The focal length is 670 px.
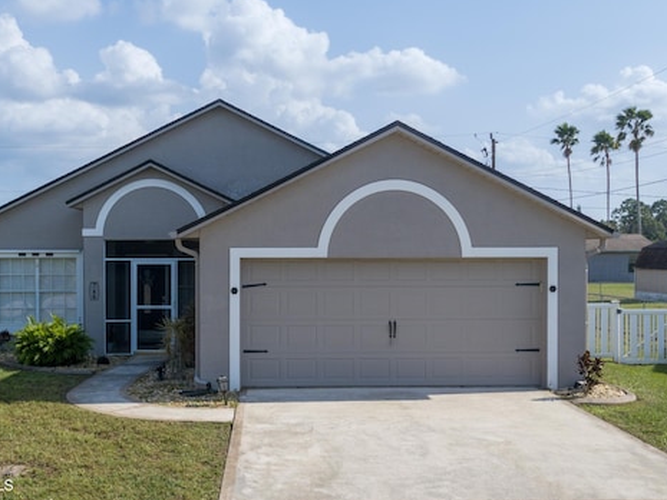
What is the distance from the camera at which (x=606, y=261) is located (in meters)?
53.6

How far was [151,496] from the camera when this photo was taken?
6.03 meters

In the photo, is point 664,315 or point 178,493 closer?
point 178,493

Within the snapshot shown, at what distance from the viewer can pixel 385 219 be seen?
1099 centimetres

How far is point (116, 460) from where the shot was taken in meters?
7.01

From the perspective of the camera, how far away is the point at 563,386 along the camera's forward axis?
11.2 metres

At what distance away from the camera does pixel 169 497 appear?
237 inches

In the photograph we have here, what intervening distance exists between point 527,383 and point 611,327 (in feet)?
11.9

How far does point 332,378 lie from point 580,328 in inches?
165

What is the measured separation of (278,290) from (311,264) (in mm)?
699

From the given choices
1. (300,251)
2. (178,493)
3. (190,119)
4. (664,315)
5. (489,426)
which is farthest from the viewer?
(190,119)

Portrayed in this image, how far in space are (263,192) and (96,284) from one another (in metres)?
6.20

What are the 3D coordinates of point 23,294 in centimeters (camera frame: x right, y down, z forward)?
(-760, 109, 1613)

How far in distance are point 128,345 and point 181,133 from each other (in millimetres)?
5594

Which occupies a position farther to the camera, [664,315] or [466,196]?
[664,315]

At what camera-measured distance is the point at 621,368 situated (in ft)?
43.4

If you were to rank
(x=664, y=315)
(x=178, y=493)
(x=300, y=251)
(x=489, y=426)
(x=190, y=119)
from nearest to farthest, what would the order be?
(x=178, y=493) < (x=489, y=426) < (x=300, y=251) < (x=664, y=315) < (x=190, y=119)

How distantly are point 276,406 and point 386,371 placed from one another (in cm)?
233

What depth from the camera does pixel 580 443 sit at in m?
8.01

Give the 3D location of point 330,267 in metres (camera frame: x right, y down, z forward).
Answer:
(-0.05, 0.29, 11.21)

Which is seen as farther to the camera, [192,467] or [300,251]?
[300,251]

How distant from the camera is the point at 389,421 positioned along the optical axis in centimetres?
889

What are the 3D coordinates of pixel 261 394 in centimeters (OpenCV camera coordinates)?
(-113, 228, 1050)
